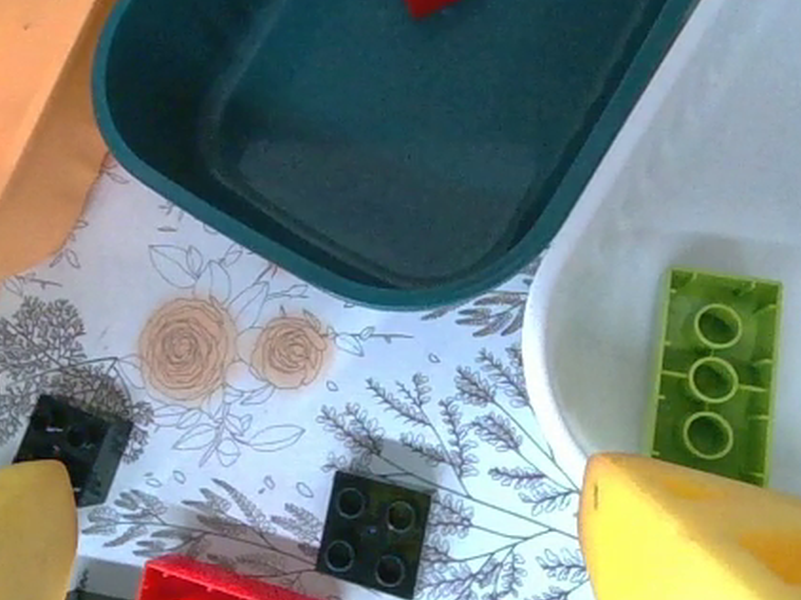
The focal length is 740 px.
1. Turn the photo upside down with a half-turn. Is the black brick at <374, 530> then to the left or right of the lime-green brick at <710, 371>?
Right
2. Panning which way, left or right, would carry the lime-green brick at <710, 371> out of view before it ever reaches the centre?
Left
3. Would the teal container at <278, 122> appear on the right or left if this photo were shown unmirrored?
Left
